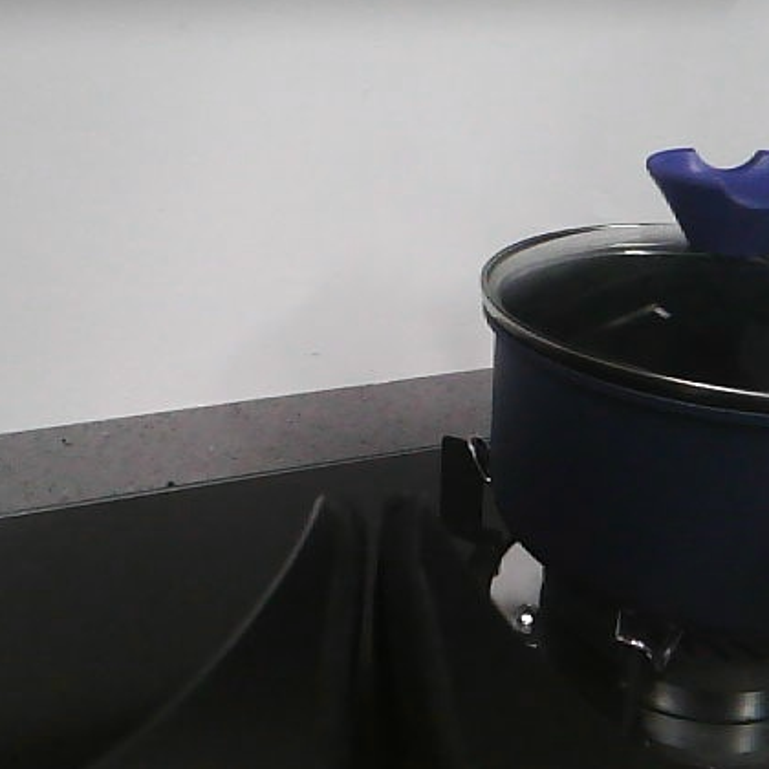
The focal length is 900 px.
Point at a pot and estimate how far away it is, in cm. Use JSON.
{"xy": [725, 394], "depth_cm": 24.5}
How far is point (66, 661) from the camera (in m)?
0.37
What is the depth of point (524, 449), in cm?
30.8
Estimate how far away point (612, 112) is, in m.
0.57
